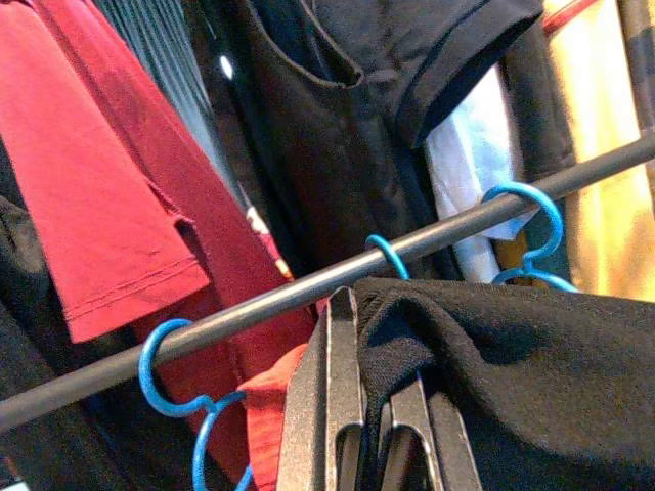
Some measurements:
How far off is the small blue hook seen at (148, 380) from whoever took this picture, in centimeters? 21.0
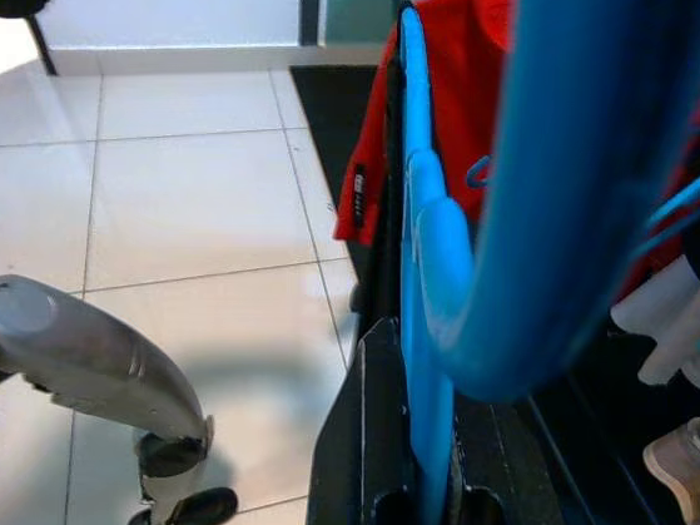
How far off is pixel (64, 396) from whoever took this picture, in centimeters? 49.3
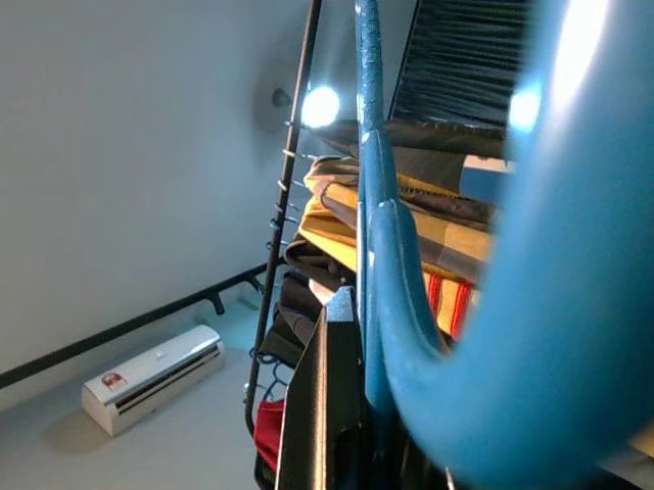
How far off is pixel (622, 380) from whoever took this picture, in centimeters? 4.2
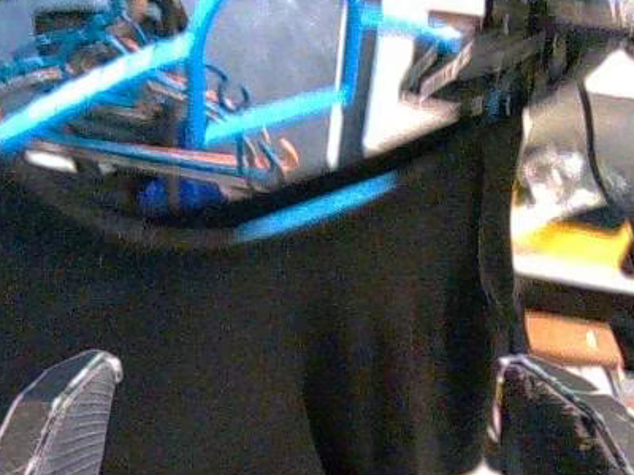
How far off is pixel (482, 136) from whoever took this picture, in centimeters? 32.5
